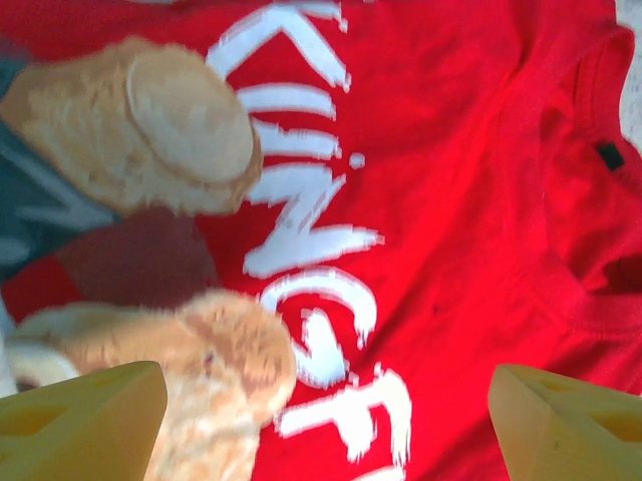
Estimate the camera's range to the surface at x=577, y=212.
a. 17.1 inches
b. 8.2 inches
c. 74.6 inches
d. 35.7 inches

b. 8.2 inches

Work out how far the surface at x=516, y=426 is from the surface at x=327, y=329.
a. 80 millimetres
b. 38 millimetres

a. 80 millimetres

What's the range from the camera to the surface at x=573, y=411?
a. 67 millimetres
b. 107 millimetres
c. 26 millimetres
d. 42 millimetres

a. 67 millimetres

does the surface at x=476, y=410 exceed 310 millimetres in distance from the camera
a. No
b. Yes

a. No

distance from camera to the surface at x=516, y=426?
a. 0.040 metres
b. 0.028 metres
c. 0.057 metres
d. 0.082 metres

d. 0.082 metres

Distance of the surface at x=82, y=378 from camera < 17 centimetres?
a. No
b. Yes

b. Yes

